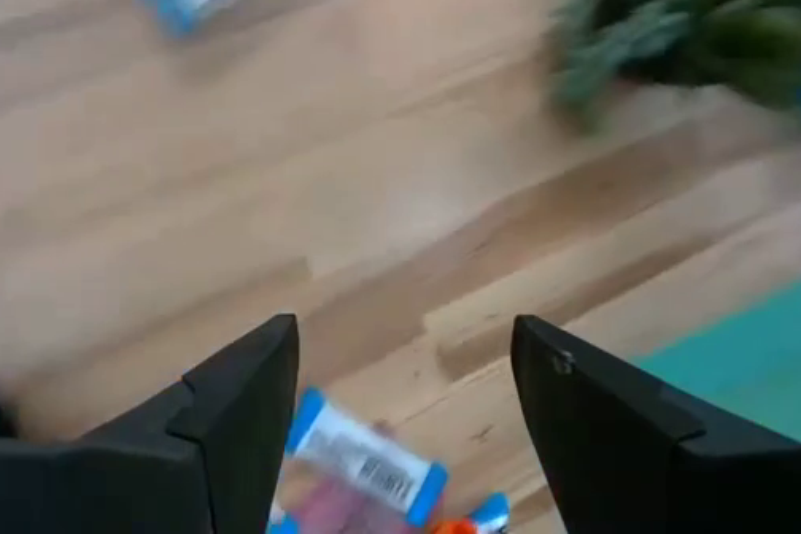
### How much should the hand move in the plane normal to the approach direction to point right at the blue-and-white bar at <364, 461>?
1.0 centimetres left; 14.3 centimetres down

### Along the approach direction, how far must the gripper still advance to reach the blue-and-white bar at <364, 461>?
around 12.3 centimetres

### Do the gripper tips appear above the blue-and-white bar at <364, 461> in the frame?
yes

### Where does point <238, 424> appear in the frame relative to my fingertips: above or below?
below

